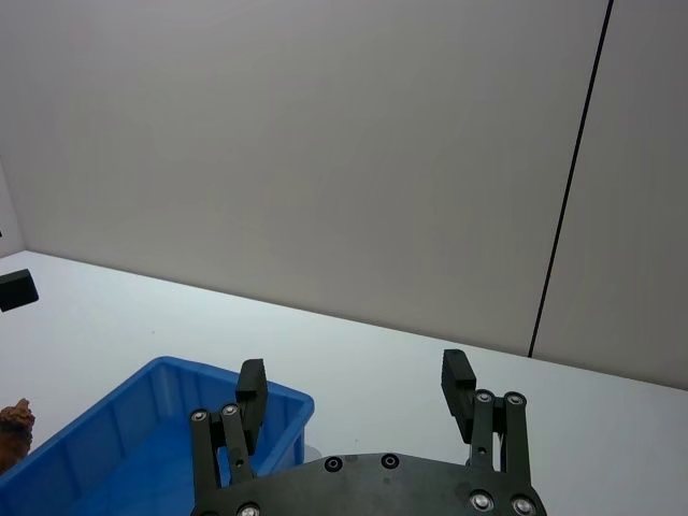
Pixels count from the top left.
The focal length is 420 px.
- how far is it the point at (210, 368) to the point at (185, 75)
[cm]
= 41.2
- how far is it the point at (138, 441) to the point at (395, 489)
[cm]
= 39.6
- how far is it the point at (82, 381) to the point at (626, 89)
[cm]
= 68.3
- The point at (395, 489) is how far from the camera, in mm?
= 96
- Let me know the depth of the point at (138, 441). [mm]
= 408
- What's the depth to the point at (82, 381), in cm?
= 50.3
